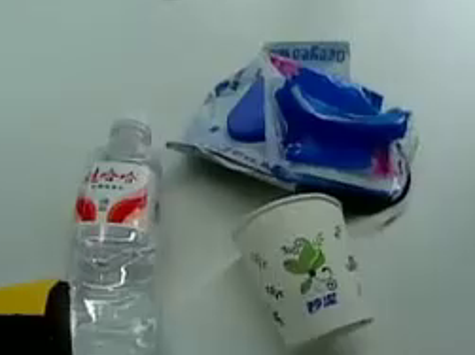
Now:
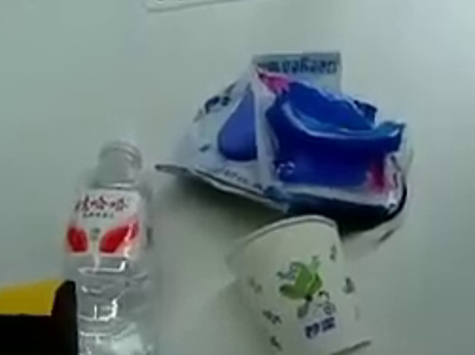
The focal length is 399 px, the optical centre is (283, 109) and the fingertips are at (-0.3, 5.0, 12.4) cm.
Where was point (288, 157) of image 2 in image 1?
[296, 138]
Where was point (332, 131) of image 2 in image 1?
[339, 115]
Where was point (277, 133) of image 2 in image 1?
[285, 114]
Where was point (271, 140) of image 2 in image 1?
[279, 122]
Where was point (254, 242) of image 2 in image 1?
[259, 218]
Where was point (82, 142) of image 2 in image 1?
[93, 121]
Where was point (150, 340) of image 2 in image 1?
[154, 312]
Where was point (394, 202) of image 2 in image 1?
[398, 189]
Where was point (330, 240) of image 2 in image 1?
[334, 219]
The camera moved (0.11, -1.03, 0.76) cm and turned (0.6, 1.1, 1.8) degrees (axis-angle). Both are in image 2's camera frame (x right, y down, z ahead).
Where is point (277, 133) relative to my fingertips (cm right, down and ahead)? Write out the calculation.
In image 1: (285, 114)
Lens distortion: small
Corrected for the turn = (285, 114) rotated by (-0.6, -1.1, -1.8) degrees = (278, 118)
Shift in y = 118 - 133 = -15 px
Pixels from centre = 118 - 109 = 9 px
Depth = (focal length * move down - pixels from centre * move ahead) / shift = (399 * (-1.03) - 9 * 0.76) / (-15) = (-410.97 - 6.84) / (-15) = -417.81 / (-15) = 27.9 cm
Right of the camera = (x - centre x) * depth / focal length = (277 - 283) * 27.9 / 399 = -0.4 cm
Down from the camera = (y - centre y) * depth / focal length = (133 - 109) * 27.9 / 399 = 1.7 cm
Offset = (right, down, depth) - fingertips = (-0.4, 1.7, 27.9) - (-0.3, 5.0, 12.4) = (-0.1, -3.3, 15.5) cm
Between the fingers? no
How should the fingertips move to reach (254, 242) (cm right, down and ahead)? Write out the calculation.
In image 1: (259, 218)
Lens distortion: too large to triangulate
Depth: about 21.8 cm
Right of the camera: about -1.6 cm
Down from the camera: about 7.6 cm
Offset = (right, down, depth) - fingertips = (-1.6, 7.6, 21.8) - (-0.3, 5.0, 12.4) = (-1.3, 2.6, 9.4) cm
Between the fingers? no
